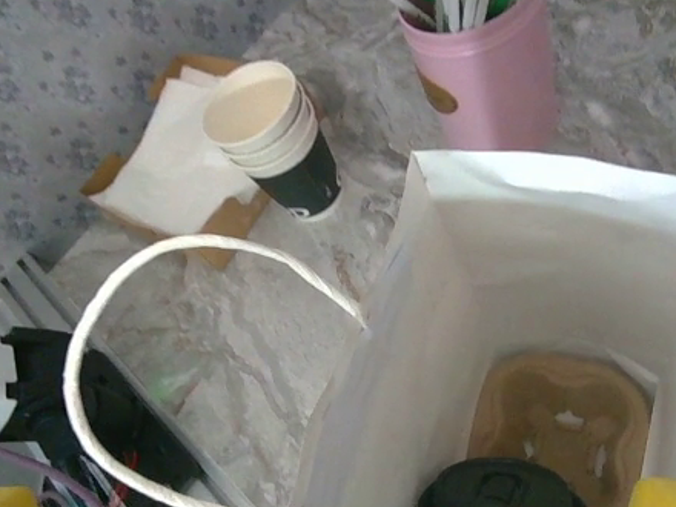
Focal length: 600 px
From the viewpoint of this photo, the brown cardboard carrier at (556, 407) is 16 inches away.
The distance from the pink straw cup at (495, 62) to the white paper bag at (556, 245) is 9 inches.
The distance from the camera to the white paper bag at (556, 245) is 11 inches.
